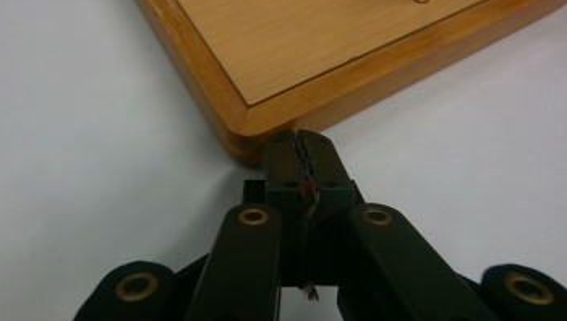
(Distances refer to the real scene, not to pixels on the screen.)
### what is distance between the point at column 337, row 252 and the point at column 57, row 106
About 10.4 centimetres

### Which sits in front relative to the camera, the point at column 428, row 235 or the point at column 337, row 252?
The point at column 337, row 252

### How far does the point at column 366, row 240 lie from the point of view of this shot?
About 6.3 centimetres

### how far behind the point at column 230, row 125, depth-wise, is the point at column 511, row 141?
About 3.1 centimetres

